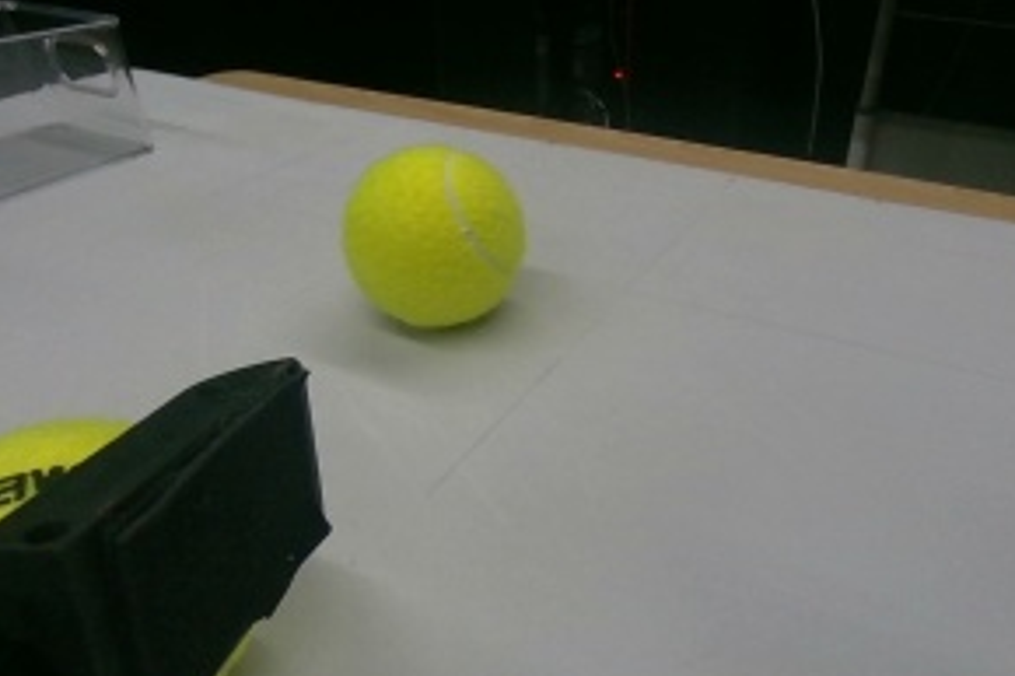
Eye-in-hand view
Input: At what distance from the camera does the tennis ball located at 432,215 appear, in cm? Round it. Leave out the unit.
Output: 25
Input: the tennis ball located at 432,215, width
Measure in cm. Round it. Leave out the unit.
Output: 6
